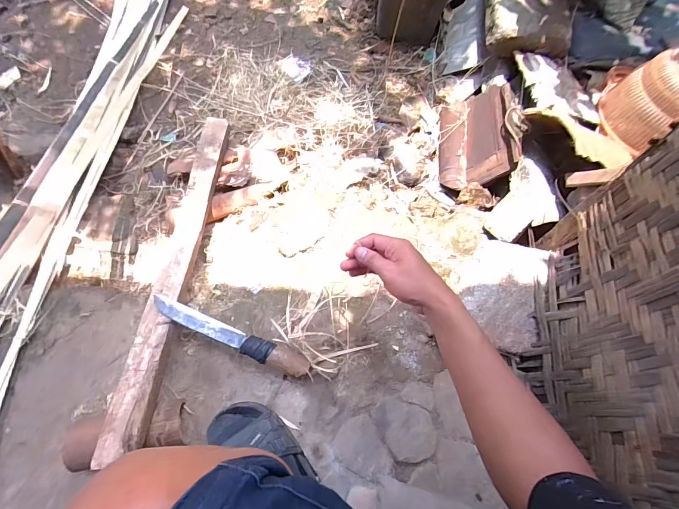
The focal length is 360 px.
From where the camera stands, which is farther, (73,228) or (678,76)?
(73,228)

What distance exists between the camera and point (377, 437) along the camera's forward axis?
660mm

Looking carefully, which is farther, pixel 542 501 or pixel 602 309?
pixel 602 309

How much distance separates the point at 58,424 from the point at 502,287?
83.6cm

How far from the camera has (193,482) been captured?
0.201 metres

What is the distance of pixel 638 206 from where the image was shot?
493 mm

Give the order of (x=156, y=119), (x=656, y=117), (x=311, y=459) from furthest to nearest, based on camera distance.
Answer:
1. (x=156, y=119)
2. (x=656, y=117)
3. (x=311, y=459)

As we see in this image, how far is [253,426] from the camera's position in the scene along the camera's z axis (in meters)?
0.607

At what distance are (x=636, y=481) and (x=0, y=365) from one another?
1027mm

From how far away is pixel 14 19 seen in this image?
1.138m

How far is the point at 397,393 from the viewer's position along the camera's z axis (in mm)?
693

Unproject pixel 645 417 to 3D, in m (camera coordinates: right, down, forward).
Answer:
(0.374, 0.200, 0.441)

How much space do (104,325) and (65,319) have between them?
8.1 centimetres

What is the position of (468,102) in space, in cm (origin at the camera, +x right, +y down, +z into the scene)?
(35.9, -42.2, 100.3)

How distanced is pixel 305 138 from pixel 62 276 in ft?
2.083

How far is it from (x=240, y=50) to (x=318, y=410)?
3.398 feet

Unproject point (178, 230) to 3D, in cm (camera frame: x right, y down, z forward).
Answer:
(-34.4, -5.0, 77.2)

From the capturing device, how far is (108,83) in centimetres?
85.1

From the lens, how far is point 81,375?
677 millimetres

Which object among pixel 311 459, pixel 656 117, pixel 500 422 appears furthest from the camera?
pixel 656 117

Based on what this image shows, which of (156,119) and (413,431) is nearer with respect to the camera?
(413,431)

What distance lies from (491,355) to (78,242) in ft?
2.867

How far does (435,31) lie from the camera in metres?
1.065
